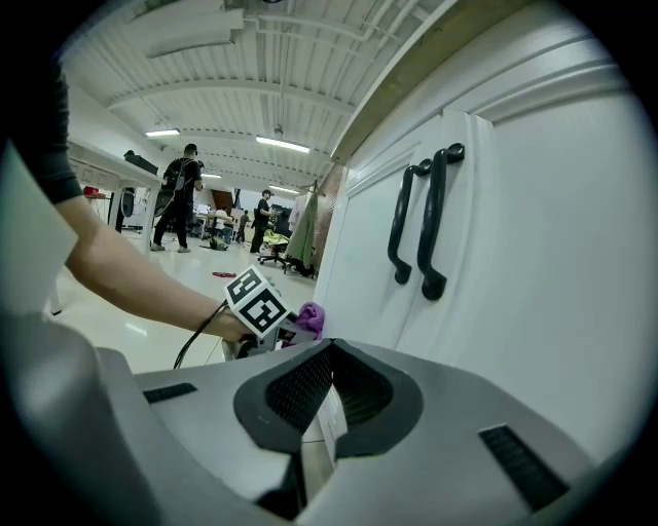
Input: Which sits further from the lens, the point at column 471, row 273 or the point at column 257, row 283?
Output: the point at column 257, row 283
Input: What's the 3D distance the point at column 472, row 321 to the point at column 257, row 283 in mm?
Output: about 229 mm
Input: How far back from the lens is the point at column 243, row 166 in mm?
Output: about 3991 mm
Input: Identify the one closer to the camera: the point at column 373, row 205 or the point at column 424, row 285.
Output: the point at column 424, row 285
Input: Depth to the point at column 436, row 316, please. Answer in mm.
Output: about 94 mm
Input: Tell me the distance from the camera to the point at column 472, row 321. Answer in mm.
Output: about 70 mm
